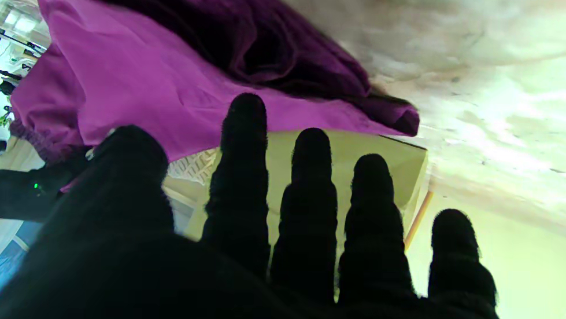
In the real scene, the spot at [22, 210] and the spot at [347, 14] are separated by 407 millimetres, point to point.
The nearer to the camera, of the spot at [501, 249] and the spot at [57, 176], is the spot at [57, 176].
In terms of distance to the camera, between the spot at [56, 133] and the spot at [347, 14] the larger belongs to the spot at [56, 133].
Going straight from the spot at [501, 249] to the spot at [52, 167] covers 731 millimetres.
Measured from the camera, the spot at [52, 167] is 366 millimetres away.
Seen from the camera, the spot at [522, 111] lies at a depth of 138 millimetres.
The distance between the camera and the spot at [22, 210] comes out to 356 millimetres.
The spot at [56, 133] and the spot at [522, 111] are 411 millimetres apart.
